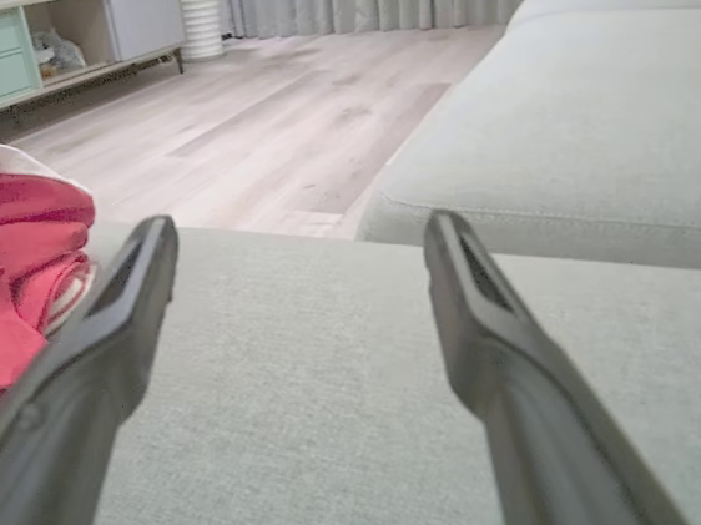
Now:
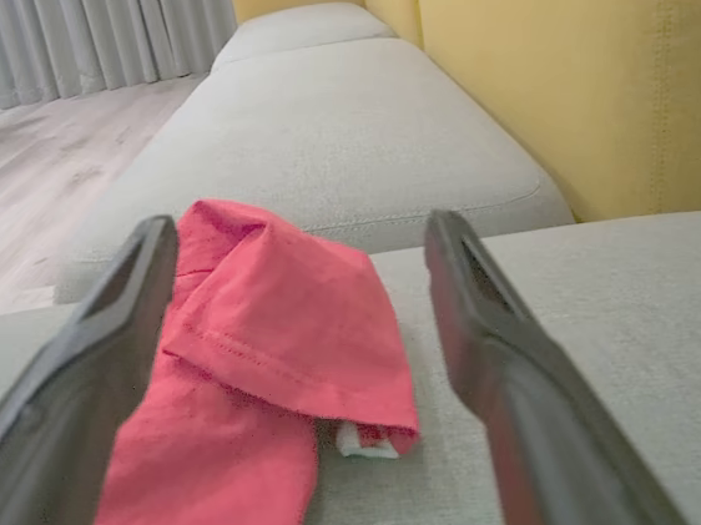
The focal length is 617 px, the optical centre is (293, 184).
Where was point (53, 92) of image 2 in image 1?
[328, 27]
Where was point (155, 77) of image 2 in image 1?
[430, 24]
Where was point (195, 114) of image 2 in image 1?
[513, 67]
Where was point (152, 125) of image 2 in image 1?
[424, 73]
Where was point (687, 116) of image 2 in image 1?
out of view
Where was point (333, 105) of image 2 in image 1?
[696, 81]
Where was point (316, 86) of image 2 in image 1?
[665, 56]
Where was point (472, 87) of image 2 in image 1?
out of view
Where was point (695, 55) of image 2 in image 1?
out of view
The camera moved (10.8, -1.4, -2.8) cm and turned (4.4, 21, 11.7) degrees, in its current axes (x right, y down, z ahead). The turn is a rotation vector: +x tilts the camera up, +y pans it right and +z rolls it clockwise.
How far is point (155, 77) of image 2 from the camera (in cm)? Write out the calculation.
Match in image 1: (430, 24)
Lens distortion: small
Corrected for the turn = (430, 24) rotated by (-4.4, -21, -11.7) degrees = (172, 74)
Shift in x = 172 − 155 = 17 px
Pixels from centre = 172 − 293 = -121 px
Depth = (focal length × move right − pixels from centre × move ahead) / shift = (617 × 10.8 − (-121) × (-2.8)) / 17 = (6663.6 − 338.8) / 17 = 6324.8 / 17 = 372.0 cm
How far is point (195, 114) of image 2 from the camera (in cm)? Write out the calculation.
Match in image 1: (513, 67)
Lens distortion: small
Corrected for the turn = (513, 67) rotated by (-4.4, -21, -11.7) degrees = (257, 103)
Shift in x = 257 − 195 = 62 px
Pixels from centre = 257 − 293 = -36 px
Depth = (focal length × move right − pixels from centre × move ahead) / shift = (617 × 10.8 − (-36) × (-2.8)) / 62 = (6663.6 − 100.8) / 62 = 6562.8 / 62 = 105.9 cm
